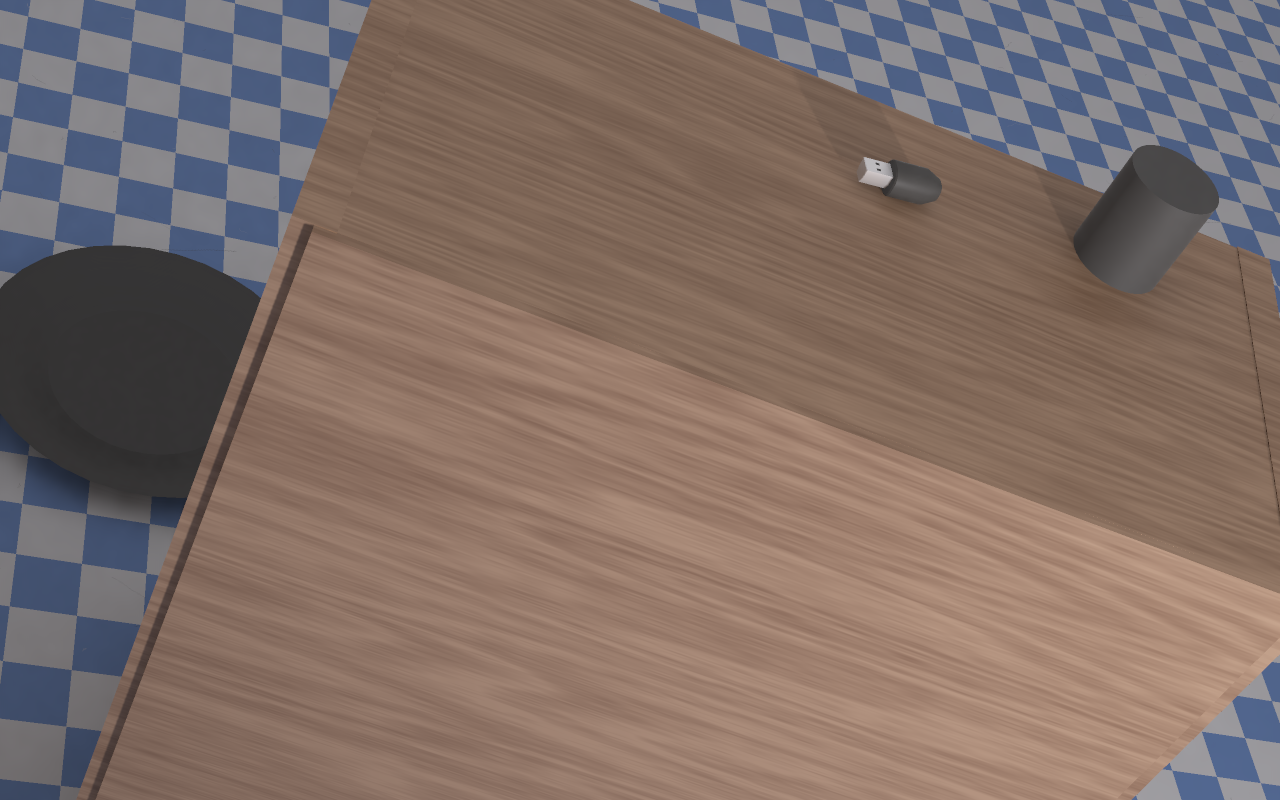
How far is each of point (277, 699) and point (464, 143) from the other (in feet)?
0.855

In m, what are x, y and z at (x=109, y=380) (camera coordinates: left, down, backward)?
(0.358, -0.013, -1.403)

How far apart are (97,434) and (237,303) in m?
0.160

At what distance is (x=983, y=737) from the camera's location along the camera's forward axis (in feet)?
2.728

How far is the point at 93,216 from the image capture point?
4.936ft

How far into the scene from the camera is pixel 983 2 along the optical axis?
7.258 ft

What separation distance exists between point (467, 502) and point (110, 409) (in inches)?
26.83

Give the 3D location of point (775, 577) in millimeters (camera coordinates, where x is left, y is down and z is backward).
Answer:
(-51, 67, -780)

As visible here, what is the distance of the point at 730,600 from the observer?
2.597 ft

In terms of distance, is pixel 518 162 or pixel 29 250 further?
pixel 29 250

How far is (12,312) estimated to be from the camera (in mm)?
1395

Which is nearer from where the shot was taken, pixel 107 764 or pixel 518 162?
pixel 518 162

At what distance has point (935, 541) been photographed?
2.485 feet

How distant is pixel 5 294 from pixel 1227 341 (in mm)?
864

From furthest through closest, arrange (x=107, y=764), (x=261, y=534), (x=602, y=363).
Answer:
(x=107, y=764) → (x=261, y=534) → (x=602, y=363)

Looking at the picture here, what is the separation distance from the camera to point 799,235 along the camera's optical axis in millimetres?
790

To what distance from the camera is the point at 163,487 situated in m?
1.343
